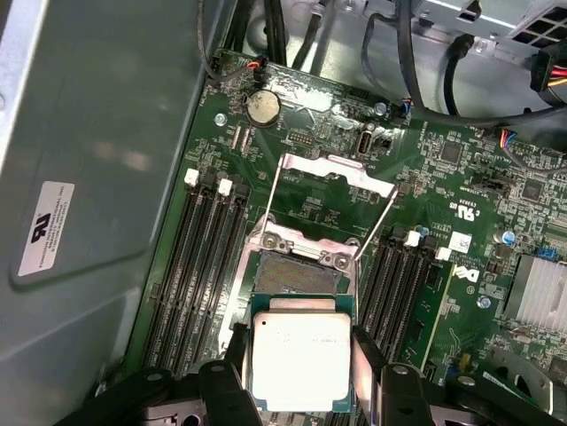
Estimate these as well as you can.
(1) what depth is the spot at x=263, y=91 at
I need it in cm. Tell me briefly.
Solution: From where the picture was taken, the spot at x=263, y=91 is about 21.5 centimetres away.
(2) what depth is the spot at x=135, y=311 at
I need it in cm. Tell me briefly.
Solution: From where the picture was taken, the spot at x=135, y=311 is about 22.2 centimetres away.
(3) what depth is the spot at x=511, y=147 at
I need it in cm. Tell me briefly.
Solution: From where the picture was taken, the spot at x=511, y=147 is about 22.5 centimetres away.
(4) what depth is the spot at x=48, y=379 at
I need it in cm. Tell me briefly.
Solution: From where the picture was taken, the spot at x=48, y=379 is about 14.2 centimetres away.
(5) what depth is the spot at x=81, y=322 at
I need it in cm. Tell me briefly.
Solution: From where the picture was taken, the spot at x=81, y=322 is about 15.6 centimetres away.
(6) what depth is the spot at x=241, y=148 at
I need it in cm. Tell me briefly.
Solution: From where the picture was taken, the spot at x=241, y=148 is about 22.2 centimetres away.
